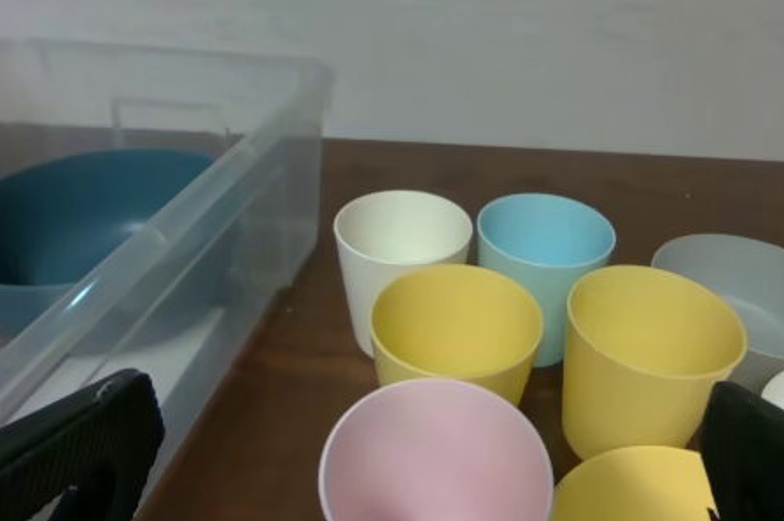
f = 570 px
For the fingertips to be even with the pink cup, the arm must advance 9.6 centimetres.
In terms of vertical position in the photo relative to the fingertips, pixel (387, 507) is further down.
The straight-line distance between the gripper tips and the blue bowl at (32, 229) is 36.7 centimetres.
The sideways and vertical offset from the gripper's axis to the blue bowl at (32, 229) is 25.2 centimetres left and 8.7 centimetres down.
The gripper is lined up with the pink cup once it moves 0.5 centimetres right and 11.6 centimetres down.
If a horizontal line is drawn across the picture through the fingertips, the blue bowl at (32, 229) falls above it.
